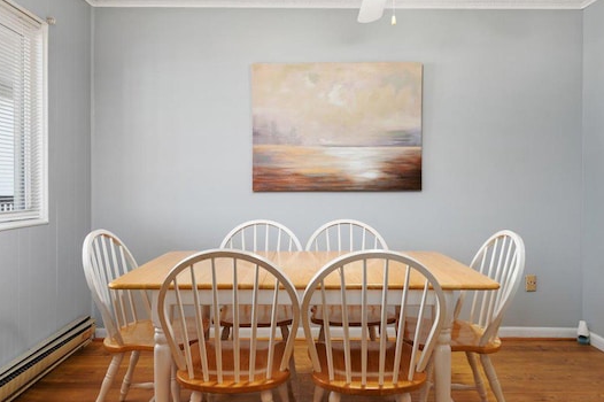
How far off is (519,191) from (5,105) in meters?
3.25

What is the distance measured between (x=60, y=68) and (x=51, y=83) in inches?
6.2

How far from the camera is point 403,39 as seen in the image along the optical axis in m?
3.32

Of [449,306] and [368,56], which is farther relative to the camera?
[368,56]

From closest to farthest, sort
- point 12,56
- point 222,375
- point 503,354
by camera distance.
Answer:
1. point 222,375
2. point 12,56
3. point 503,354

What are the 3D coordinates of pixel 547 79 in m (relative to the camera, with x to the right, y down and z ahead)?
(1.74, -0.86, 3.33)

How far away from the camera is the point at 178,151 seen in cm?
334

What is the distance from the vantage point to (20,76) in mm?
2587

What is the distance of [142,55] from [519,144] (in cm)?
274

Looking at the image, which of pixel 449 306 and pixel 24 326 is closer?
pixel 449 306

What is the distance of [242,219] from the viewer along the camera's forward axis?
3345 millimetres

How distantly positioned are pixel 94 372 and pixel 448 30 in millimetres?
3190

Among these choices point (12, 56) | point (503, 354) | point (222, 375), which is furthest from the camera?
point (503, 354)

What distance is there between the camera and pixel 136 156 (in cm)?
334

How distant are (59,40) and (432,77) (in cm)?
246

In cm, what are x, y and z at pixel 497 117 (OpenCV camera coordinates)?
(139, -59, 333)

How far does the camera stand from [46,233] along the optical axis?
2746mm

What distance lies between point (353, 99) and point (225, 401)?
2081 mm

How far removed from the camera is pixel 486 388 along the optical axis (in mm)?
2523

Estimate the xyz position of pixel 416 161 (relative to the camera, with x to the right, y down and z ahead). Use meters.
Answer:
(0.80, -0.28, 3.30)

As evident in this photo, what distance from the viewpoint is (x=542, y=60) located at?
3327 millimetres

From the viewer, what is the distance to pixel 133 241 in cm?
335
